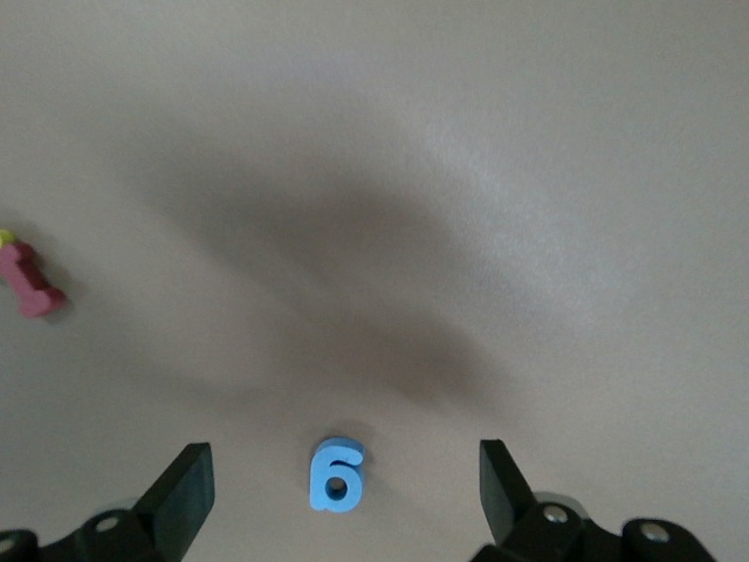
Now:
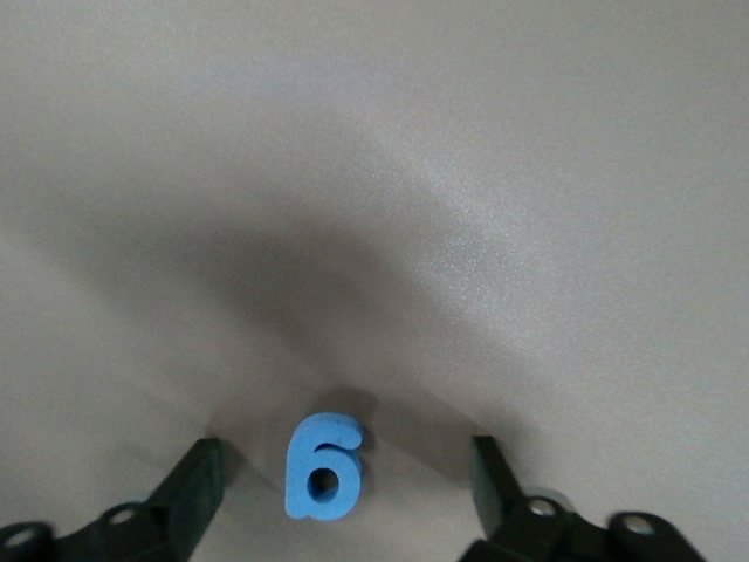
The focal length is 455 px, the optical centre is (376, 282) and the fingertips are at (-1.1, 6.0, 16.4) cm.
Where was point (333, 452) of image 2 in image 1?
[343, 467]
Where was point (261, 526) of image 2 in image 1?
[294, 513]
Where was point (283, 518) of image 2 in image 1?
[308, 509]
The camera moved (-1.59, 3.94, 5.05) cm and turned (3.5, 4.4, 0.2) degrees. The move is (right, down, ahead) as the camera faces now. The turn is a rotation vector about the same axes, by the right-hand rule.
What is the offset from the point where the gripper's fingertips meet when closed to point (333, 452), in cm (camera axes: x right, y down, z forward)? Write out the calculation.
Same point in image 1: (343, 467)
Lens distortion: small
With the camera's turn undone = (343, 467) rotated by (-3.5, -4.4, -0.2) degrees = (307, 502)
Disparity in y = 502 - 452 = 50 px
Pixels from centre = 502 - 282 = 220 px
Depth = (focal length * move down - pixels from centre * move ahead) / disparity = (455 * 3.94 - 220 * 5.05) / 50 = (1792.7 - 1111) / 50 = 681.7 / 50 = 13.6 cm
Right of the camera = (x - centre x) * depth / focal length = (333 - 376) * 13.6 / 455 = -1.3 cm
Down from the camera = (y - centre y) * depth / focal length = (452 - 282) * 13.6 / 455 = 5.1 cm
Offset = (right, down, depth) - fingertips = (-1.3, 5.1, 13.6) - (-1.1, 6.0, 16.4) = (-0.2, -0.9, -2.8) cm
Would closing now pinch that exact spot? maybe
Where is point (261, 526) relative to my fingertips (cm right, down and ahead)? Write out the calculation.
Same point in image 1: (294, 513)
Lens distortion: small
With the camera's turn undone = (294, 513) rotated by (-3.5, -4.4, -0.2) degrees = (255, 554)
Disparity in y = 554 - 526 = 28 px
Pixels from centre = 554 - 282 = 272 px
Depth = (focal length * move down - pixels from centre * move ahead) / disparity = (455 * 3.94 - 272 * 5.05) / 28 = (1792.7 - 1373.6) / 28 = 419.1 / 28 = 15.0 cm
Right of the camera = (x - centre x) * depth / focal length = (261 - 376) * 15.0 / 455 = -3.8 cm
Down from the camera = (y - centre y) * depth / focal length = (526 - 282) * 15.0 / 455 = 8.0 cm
Offset = (right, down, depth) - fingertips = (-3.8, 8.0, 15.0) - (-1.1, 6.0, 16.4) = (-2.7, 2.0, -1.4) cm
Would closing now pinch that exact spot? no
